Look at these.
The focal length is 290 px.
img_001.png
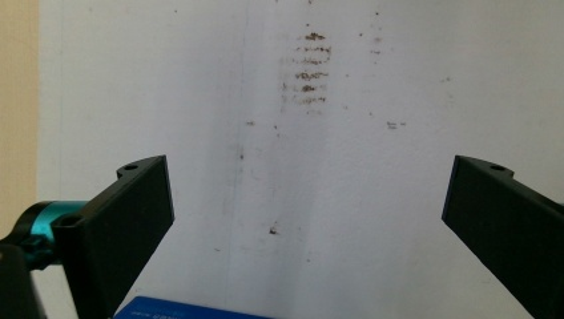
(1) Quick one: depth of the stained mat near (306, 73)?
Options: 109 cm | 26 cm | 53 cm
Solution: 26 cm
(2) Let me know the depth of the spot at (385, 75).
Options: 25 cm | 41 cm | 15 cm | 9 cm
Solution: 25 cm
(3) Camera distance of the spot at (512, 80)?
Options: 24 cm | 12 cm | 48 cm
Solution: 24 cm
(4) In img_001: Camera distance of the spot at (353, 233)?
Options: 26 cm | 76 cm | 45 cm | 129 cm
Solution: 26 cm
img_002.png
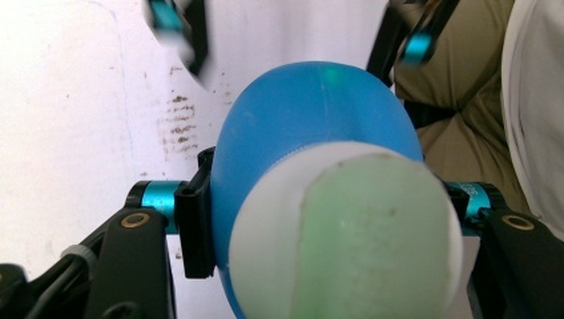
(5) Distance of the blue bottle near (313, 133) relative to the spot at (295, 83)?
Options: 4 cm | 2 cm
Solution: 2 cm
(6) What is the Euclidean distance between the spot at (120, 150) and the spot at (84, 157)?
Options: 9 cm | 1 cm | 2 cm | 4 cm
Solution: 4 cm
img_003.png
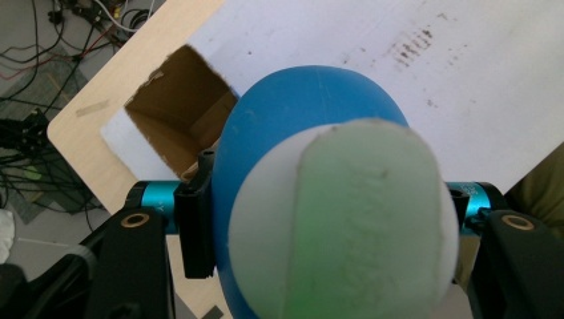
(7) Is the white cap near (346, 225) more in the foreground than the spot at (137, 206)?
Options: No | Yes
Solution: Yes
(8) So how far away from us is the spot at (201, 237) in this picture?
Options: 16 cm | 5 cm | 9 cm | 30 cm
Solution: 9 cm
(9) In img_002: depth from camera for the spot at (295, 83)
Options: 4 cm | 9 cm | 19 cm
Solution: 9 cm
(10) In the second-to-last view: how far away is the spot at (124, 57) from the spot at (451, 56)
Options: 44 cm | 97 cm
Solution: 44 cm
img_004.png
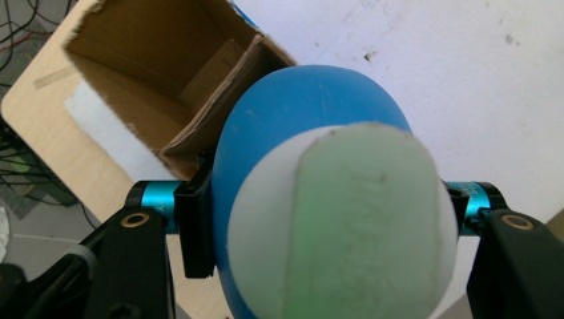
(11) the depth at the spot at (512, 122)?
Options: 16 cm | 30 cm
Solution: 30 cm
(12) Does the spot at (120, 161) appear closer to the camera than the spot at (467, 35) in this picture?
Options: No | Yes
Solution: No
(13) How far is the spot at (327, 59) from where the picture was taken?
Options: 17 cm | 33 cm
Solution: 33 cm
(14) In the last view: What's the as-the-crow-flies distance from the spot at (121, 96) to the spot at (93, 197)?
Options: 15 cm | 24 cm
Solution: 24 cm
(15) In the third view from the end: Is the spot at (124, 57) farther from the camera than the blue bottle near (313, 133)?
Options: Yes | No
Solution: Yes
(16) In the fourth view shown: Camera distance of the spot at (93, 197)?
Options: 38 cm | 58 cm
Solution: 38 cm
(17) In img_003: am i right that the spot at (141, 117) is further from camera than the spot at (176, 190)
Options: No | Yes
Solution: Yes
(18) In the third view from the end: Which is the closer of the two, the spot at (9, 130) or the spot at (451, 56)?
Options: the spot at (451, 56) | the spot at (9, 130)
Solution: the spot at (9, 130)
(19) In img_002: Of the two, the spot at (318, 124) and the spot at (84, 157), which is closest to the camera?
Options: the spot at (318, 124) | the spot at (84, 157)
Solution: the spot at (318, 124)
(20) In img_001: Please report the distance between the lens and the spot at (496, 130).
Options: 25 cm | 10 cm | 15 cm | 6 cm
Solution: 25 cm
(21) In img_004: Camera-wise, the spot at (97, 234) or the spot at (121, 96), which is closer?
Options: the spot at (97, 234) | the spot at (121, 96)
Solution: the spot at (97, 234)
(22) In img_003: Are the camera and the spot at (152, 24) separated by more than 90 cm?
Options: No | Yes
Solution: No
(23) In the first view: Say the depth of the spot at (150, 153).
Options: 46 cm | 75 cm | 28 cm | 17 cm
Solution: 28 cm
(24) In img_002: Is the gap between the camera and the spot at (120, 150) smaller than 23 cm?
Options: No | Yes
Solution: No
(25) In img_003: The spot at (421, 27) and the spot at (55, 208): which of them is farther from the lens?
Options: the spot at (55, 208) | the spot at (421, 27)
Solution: the spot at (55, 208)
